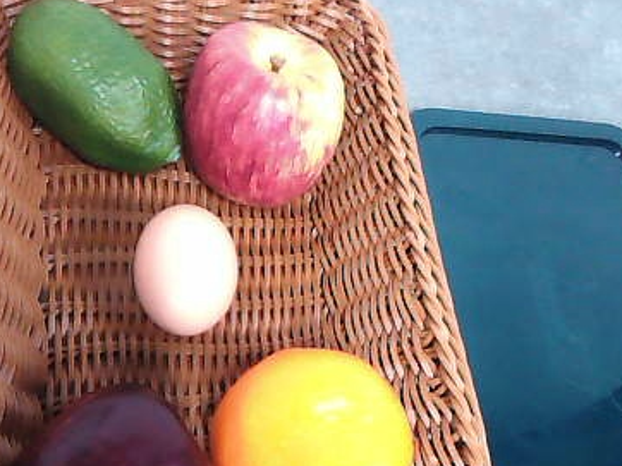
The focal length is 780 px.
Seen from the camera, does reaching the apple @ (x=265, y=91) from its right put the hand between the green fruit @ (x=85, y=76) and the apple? no
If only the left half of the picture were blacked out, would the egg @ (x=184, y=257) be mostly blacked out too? yes
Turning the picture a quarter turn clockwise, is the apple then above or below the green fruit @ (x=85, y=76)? below
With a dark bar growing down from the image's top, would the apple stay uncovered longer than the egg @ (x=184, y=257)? no
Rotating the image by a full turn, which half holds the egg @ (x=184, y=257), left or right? left
